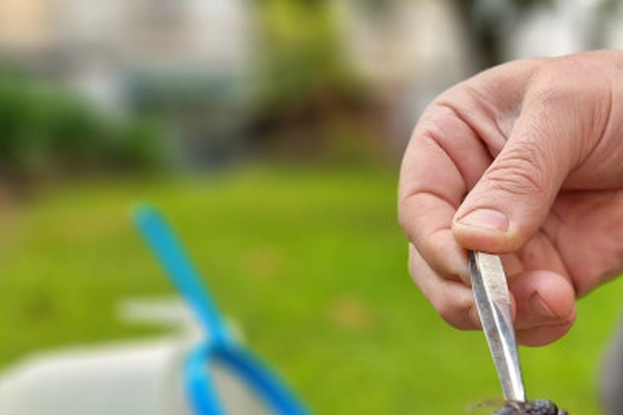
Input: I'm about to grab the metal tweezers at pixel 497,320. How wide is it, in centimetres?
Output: I'd say 1.0 cm.
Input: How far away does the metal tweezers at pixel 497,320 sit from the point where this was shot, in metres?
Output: Somewhere near 0.474 m.
